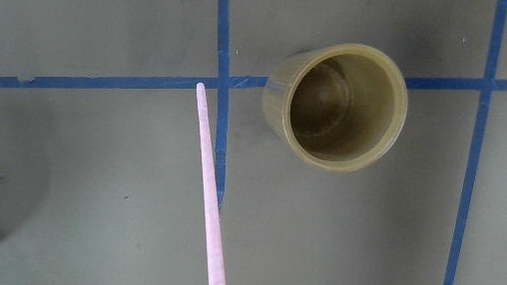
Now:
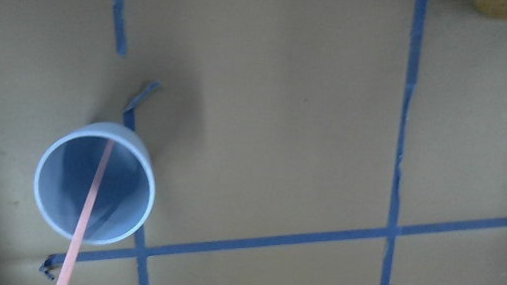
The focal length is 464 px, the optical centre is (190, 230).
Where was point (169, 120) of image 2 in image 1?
[11, 204]
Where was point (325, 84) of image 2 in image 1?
[143, 185]
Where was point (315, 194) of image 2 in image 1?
[142, 276]
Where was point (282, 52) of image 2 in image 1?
[104, 157]
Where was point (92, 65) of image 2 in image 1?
out of view
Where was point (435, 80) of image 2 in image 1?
[242, 188]
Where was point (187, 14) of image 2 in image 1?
[21, 122]
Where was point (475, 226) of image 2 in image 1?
out of view
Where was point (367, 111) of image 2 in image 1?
[182, 210]
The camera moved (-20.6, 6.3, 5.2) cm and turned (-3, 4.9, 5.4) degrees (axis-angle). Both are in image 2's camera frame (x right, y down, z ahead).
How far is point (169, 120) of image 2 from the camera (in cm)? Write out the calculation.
In image 1: (11, 204)
Lens distortion: small
Without the rotation = (11, 204) rotated by (3, -4.9, -5.4) degrees = (-40, 198)
Shift in x = -40 − 169 = -209 px
Pixels from centre = -40 − 190 = -230 px
Depth = (focal length × move right − pixels from centre × move ahead) ÷ shift = (464 × (-20.6) − (-230) × 5.2) ÷ (-209) = (-9558.4 − (-1196)) ÷ (-209) = -8362.4 ÷ (-209) = 40.0 cm
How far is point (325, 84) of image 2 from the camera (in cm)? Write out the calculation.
In image 1: (143, 185)
Lens distortion: small
Without the rotation = (143, 185) rotated by (3, -4.9, -5.4) degrees = (97, 166)
Shift in x = 97 − 325 = -228 px
Pixels from centre = 97 − 190 = -93 px
Depth = (focal length × move right − pixels from centre × move ahead) ÷ shift = (464 × (-20.6) − (-93) × 5.2) ÷ (-228) = (-9558.4 − (-483.6)) ÷ (-228) = -9074.8 ÷ (-228) = 39.8 cm
